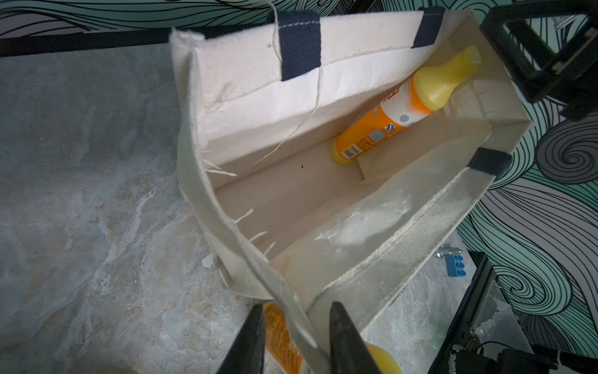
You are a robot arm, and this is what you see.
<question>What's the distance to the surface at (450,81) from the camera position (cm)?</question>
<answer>approx. 24.2 centimetres</answer>
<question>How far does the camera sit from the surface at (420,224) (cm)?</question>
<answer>approx. 16.2 centimetres</answer>
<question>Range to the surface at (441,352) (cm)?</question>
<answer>approx. 43.0 centimetres</answer>
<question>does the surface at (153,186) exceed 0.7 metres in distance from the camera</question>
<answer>no</answer>
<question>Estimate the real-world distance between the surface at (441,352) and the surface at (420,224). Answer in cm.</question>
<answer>approx. 44.3 centimetres</answer>
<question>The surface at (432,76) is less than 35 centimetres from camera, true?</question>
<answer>yes</answer>
